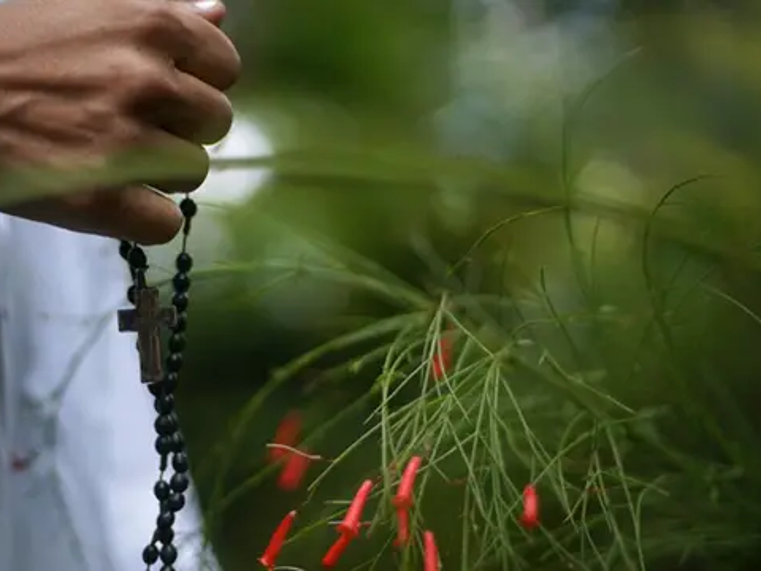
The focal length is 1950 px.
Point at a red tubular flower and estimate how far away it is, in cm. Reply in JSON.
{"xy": [406, 500], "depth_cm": 58.6}
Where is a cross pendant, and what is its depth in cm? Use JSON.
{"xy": [148, 330], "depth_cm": 69.6}
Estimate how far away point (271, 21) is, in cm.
57.0
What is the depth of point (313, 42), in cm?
56.3
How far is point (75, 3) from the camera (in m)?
0.66
